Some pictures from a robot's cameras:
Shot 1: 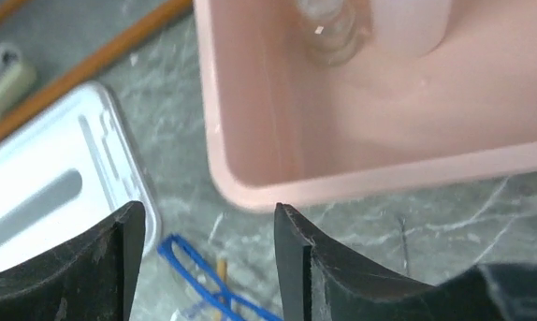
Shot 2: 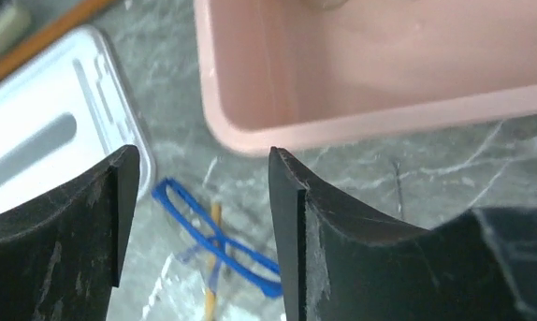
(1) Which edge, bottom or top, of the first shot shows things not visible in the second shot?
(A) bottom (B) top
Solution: B
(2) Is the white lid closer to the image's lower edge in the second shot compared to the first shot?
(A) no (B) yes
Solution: A
